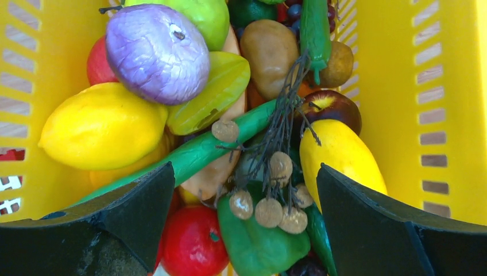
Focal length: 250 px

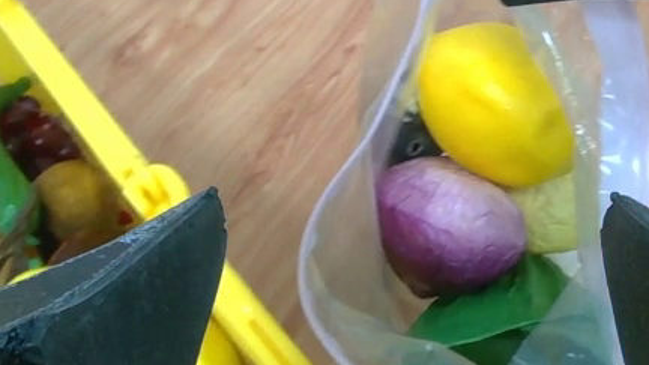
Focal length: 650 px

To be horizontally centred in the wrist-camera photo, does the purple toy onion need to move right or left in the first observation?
right
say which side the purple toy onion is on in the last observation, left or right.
right
